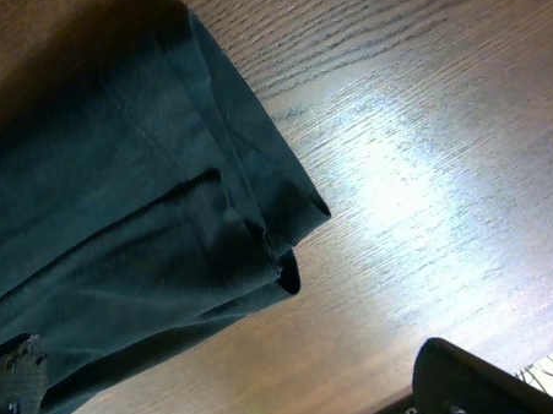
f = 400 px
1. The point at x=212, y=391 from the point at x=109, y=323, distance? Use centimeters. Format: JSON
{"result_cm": 11.3}
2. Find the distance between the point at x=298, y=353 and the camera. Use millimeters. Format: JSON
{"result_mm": 296}
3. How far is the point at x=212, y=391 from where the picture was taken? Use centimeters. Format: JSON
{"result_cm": 28.9}
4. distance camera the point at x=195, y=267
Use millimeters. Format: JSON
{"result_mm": 209}
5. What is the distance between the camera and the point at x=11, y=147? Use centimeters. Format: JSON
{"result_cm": 15.3}
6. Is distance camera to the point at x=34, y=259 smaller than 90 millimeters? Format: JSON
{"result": false}
